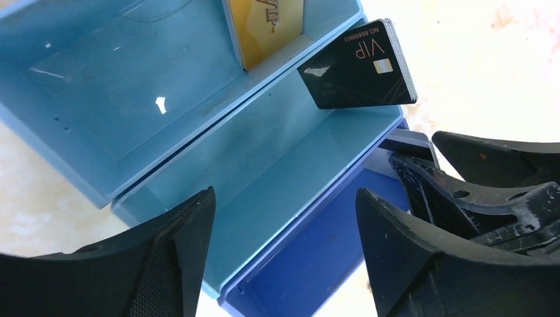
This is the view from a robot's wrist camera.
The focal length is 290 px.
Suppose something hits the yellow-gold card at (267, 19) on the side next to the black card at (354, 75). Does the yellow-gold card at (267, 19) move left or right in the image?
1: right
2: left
2
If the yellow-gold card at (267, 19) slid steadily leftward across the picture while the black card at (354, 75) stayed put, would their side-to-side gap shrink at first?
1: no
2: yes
1
